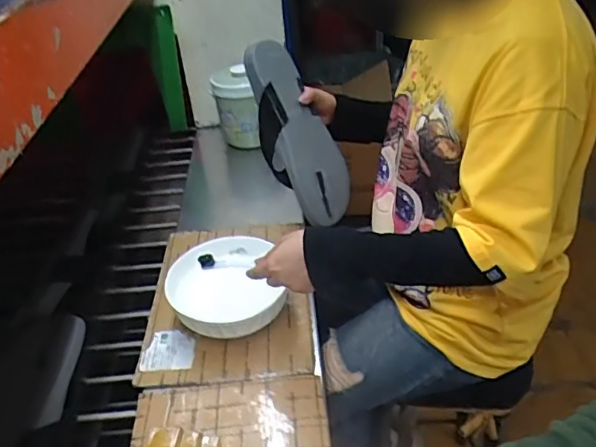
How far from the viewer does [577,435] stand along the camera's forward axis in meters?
0.317

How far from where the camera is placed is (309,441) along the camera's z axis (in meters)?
0.647

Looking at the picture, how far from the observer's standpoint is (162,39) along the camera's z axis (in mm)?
1315

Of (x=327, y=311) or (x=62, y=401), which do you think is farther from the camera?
(x=327, y=311)

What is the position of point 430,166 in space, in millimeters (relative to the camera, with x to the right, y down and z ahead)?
(178, -76, 747)

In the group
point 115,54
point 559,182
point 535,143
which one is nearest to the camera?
point 535,143

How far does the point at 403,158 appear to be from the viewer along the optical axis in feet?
2.654

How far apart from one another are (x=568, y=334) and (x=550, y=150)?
1381 mm

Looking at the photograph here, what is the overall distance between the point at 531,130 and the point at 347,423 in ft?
1.845

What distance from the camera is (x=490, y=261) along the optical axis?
64.4 centimetres

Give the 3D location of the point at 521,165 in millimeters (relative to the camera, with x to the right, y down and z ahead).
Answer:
(249, -65, 621)

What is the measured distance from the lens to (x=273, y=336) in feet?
2.601

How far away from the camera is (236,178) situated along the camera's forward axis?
4.357 ft

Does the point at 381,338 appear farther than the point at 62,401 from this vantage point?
Yes

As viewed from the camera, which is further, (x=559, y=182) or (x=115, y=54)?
(x=115, y=54)

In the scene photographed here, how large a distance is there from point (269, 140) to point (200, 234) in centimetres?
21.5

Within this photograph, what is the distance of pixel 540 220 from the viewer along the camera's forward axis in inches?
24.84

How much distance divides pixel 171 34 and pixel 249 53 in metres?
0.501

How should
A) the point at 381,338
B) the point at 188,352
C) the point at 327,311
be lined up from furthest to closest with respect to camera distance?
the point at 327,311
the point at 381,338
the point at 188,352

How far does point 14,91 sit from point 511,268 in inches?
21.53

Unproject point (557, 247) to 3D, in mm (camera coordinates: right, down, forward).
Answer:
(387, 36, 833)

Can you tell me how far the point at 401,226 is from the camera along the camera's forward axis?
865 millimetres

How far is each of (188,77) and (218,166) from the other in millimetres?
234
